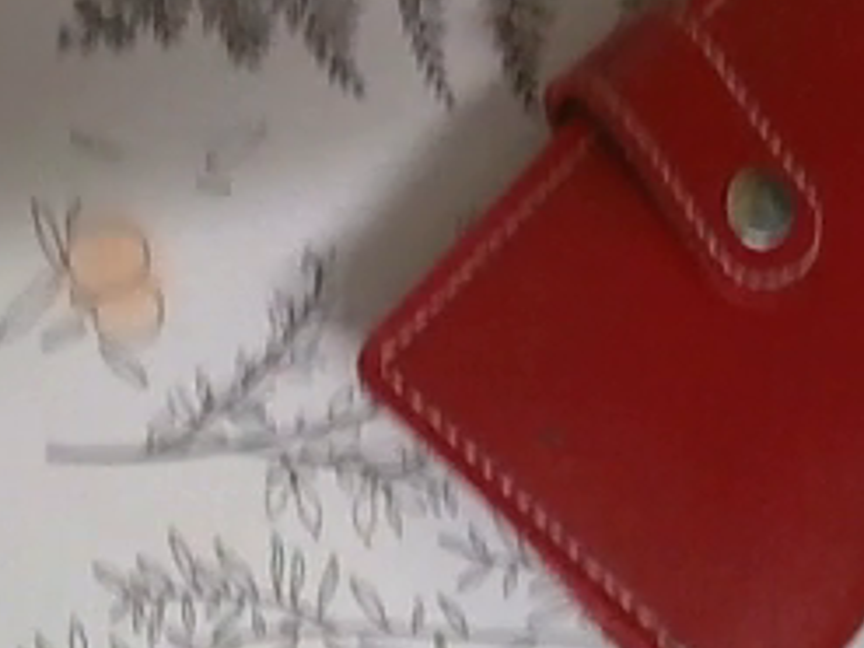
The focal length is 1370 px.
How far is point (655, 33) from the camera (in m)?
0.181
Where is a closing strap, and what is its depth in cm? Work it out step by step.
Position in the image: (662, 92)
Opposite edges: (600, 43), (797, 280)
Span in pixels = sqrt((797 - 600)**2 + (280 - 43)**2) = 308 px
Real span ~ 4.0 cm
Depth = focal length * real span / span in pixels = 1370 * 4.0 / 308 = 17.8 cm
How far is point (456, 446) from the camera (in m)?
0.168
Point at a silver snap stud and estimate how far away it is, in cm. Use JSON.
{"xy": [764, 208], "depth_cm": 17.8}
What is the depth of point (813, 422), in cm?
17.8
